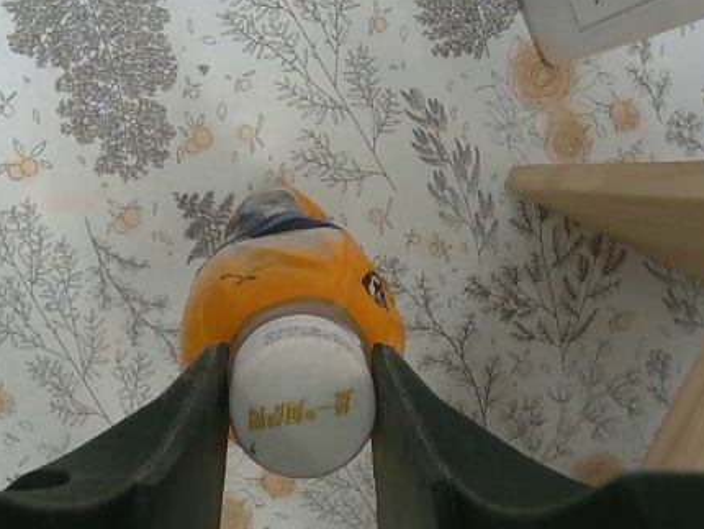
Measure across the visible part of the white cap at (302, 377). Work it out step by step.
Real span ≈ 3.3 cm
Edge pixels: (302, 315), (302, 477)
Apparent span = 477 - 315 = 162 px
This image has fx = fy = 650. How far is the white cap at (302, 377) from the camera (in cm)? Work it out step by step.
Distance = focal length · real span / apparent span = 650 · 3.3 / 162 = 13.2 cm
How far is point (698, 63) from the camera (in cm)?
38.3
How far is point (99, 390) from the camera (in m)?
0.375
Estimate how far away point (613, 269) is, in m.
0.398
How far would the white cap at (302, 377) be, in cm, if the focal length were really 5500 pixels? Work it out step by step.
Distance = focal length · real span / apparent span = 5500 · 3.3 / 162 = 112.0 cm
